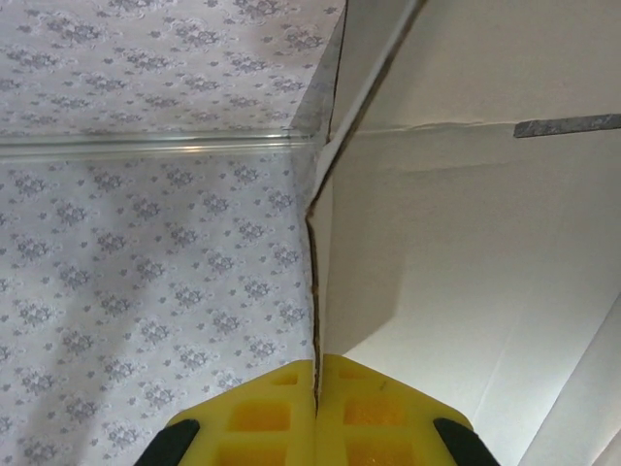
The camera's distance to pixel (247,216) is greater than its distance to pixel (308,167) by 0.120m.
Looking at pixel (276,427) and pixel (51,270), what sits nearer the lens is pixel (276,427).
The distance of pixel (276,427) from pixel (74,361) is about 0.741m.
